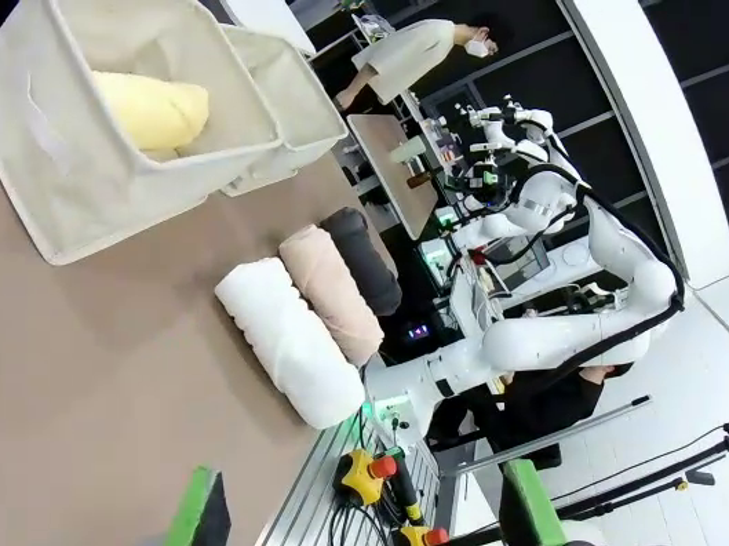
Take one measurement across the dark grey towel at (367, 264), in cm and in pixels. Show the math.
True size ~ 20.4 cm
Opposite edges: (337, 213), (394, 310)
Size in the image = sqrt((394 - 337)**2 + (310 - 213)**2) = 113 px
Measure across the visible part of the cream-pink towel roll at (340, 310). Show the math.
True size ~ 21.1 cm
Opposite edges: (297, 234), (368, 358)
Size in the image = sqrt((368 - 297)**2 + (358 - 234)**2) = 143 px
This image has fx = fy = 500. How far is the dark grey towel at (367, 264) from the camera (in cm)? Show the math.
Distance = focal length * true size / size in the image = 500 * 20.4 / 113 = 90.3 cm
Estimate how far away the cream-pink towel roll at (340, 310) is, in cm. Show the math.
Distance = focal length * true size / size in the image = 500 * 21.1 / 143 = 73.8 cm
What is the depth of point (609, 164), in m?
4.137
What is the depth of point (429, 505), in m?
1.190
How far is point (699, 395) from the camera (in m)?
3.072
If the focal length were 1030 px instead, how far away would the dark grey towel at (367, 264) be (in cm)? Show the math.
Distance = focal length * true size / size in the image = 1030 * 20.4 / 113 = 185.9 cm
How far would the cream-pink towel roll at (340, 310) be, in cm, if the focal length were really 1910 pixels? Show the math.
Distance = focal length * true size / size in the image = 1910 * 21.1 / 143 = 281.8 cm
